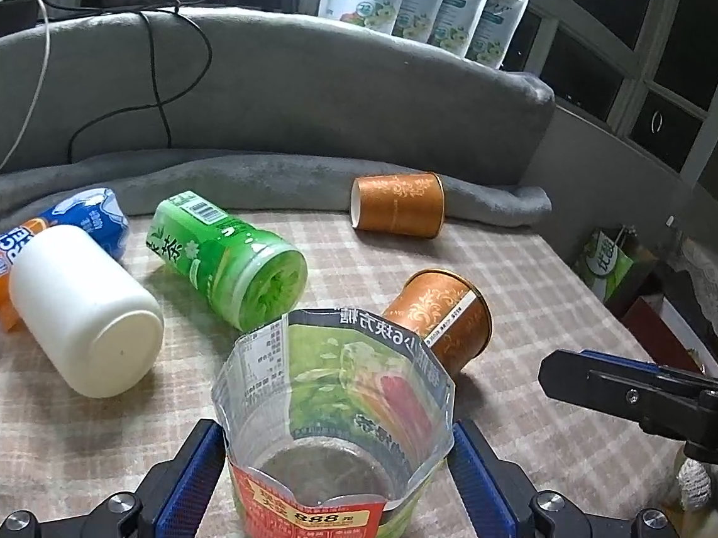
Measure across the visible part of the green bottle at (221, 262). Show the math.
True size: about 5.5 cm
Edges: (202, 295), (247, 222)
Apparent size = sqrt((247 - 202)^2 + (295 - 222)^2) = 86 px
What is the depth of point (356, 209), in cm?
36.4
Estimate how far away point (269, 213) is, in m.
0.366
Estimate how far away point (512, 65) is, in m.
1.085
